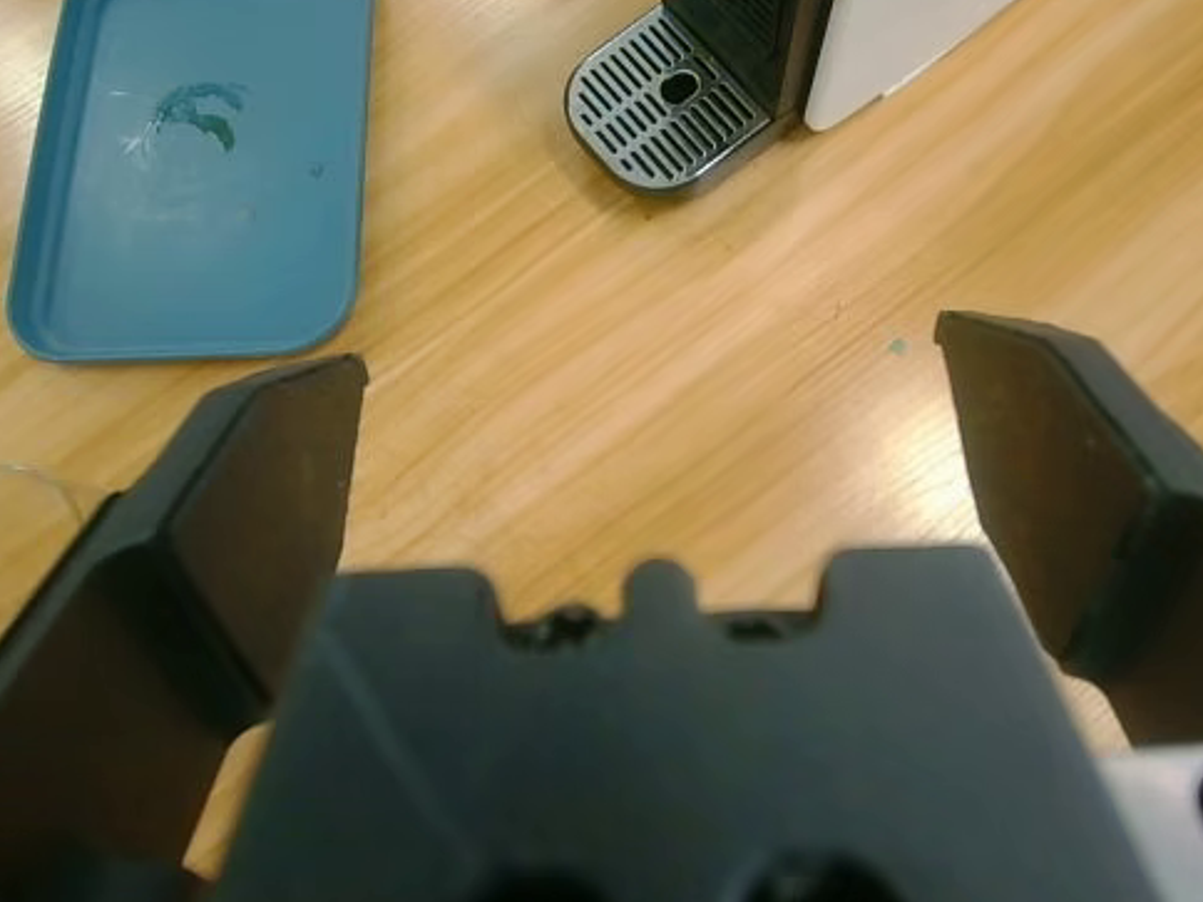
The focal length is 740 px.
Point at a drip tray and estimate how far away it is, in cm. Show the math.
Pixel: (659, 110)
Endpoints: (606, 165), (717, 61)
Size in pixels = √((717 − 606)² + (165 − 61)²) = 152 px
Actual size ≈ 7.4 cm
Depth = focal length × actual size / size in pixels = 740 × 7.4 / 152 = 36.0 cm
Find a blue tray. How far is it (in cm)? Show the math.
Pixel: (195, 185)
Endpoints: (37, 138), (363, 152)
Size in pixels = √((363 − 37)² + (152 − 138)²) = 326 px
Actual size ≈ 17.0 cm
Depth = focal length × actual size / size in pixels = 740 × 17.0 / 326 = 38.6 cm
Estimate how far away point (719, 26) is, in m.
0.332
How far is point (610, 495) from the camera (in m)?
0.333
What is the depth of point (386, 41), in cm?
38.9
